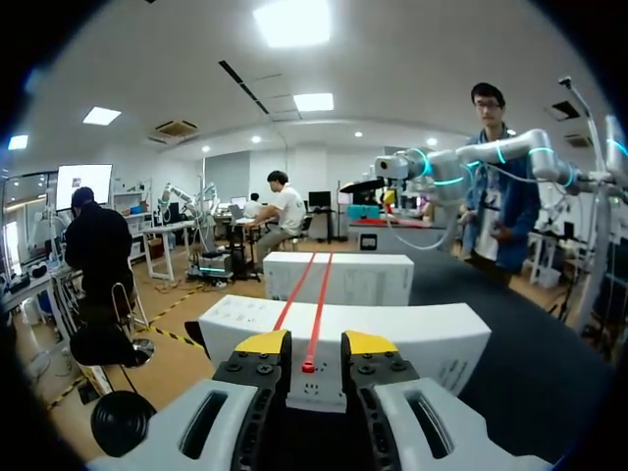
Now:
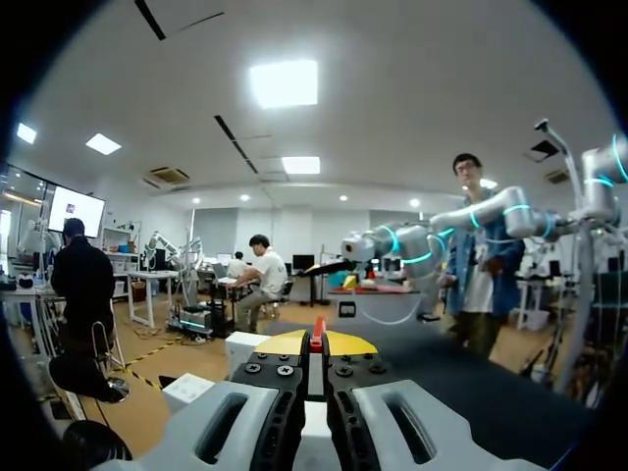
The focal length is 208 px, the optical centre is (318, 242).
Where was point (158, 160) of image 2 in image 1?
[162, 116]
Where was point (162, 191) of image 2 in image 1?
[169, 146]
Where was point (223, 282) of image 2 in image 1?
[240, 222]
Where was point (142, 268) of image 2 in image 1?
[157, 224]
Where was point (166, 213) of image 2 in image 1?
[176, 166]
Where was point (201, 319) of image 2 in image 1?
[221, 263]
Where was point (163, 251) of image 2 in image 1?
[176, 204]
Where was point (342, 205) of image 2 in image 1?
[358, 141]
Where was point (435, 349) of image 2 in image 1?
[466, 277]
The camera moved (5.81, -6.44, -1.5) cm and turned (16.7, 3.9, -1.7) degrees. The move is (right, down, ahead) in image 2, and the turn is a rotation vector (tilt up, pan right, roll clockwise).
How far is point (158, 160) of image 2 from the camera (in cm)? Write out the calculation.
Same point in image 1: (162, 116)
Lens distortion: too large to triangulate
Depth ≈ 252.6 cm
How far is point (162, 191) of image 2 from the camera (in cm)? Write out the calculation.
Same point in image 1: (169, 146)
Lens distortion: too large to triangulate
Depth ≈ 379.1 cm
